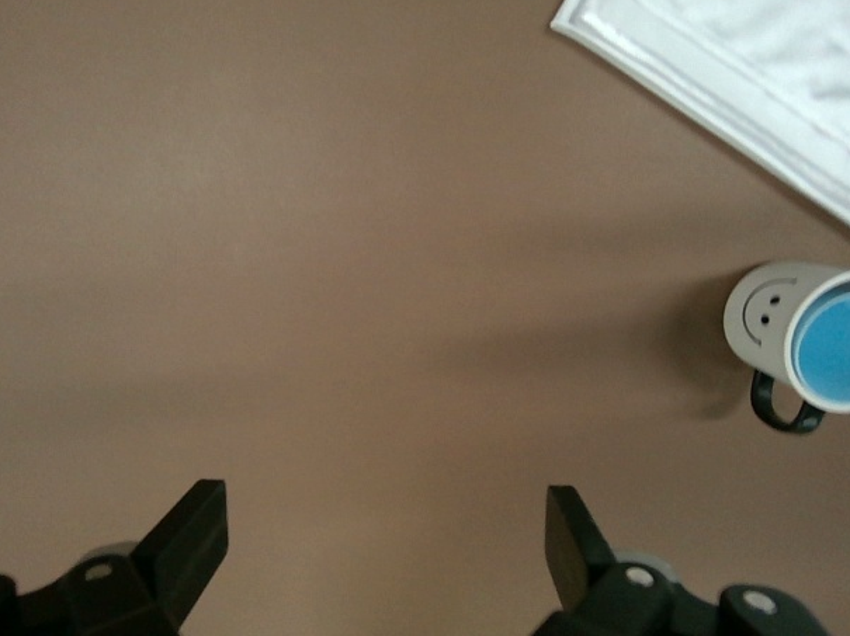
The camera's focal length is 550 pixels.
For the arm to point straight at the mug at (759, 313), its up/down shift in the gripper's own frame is 3.2 cm up.
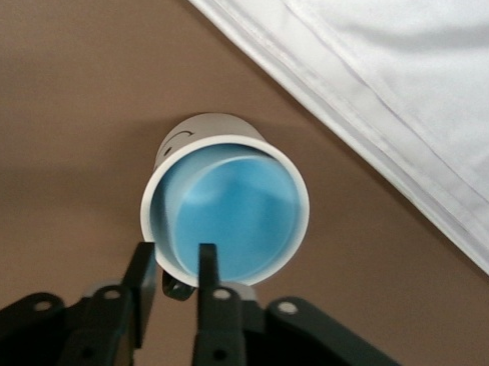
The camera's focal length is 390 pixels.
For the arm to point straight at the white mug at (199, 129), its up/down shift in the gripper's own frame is 5.6 cm up.
